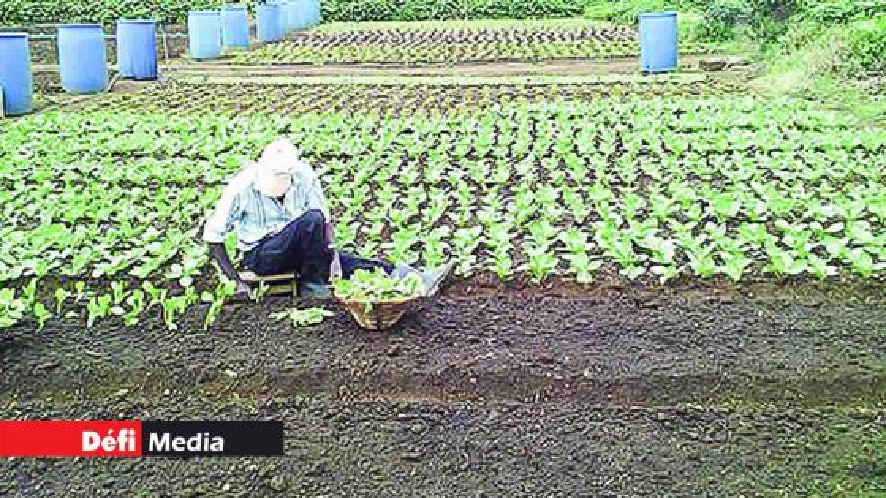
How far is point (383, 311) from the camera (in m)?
5.582
